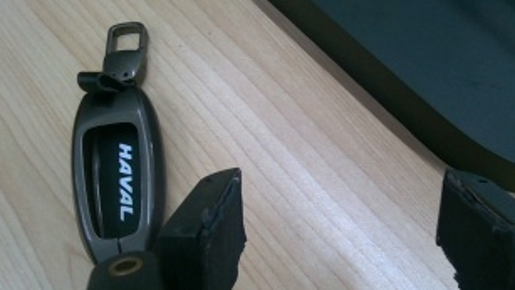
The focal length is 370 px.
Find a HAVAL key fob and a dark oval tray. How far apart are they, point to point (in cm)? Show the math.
HAVAL key fob: pixel (118, 163), depth ≈ 16.9 cm
Dark oval tray: pixel (509, 61), depth ≈ 21.5 cm
Offset in the image plane ≈ 21.7 cm
Depth offset = 21.5 - 16.9 = 4.6 cm
Distance = sqrt(offset in the image plane^2 + depth offset^2) = sqrt(21.7^2 + 4.6^2) = 22.2 cm
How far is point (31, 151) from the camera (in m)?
0.183
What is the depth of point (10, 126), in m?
0.187
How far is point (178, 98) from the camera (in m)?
0.198
